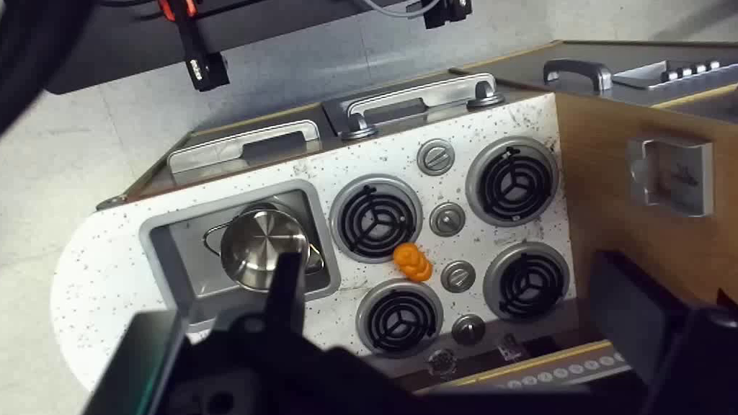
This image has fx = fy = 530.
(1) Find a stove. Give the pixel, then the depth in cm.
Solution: (457, 186), 75.8 cm
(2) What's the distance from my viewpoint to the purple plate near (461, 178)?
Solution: I can't see the purple plate here.
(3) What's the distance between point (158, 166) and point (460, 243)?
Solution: approximately 52.4 cm
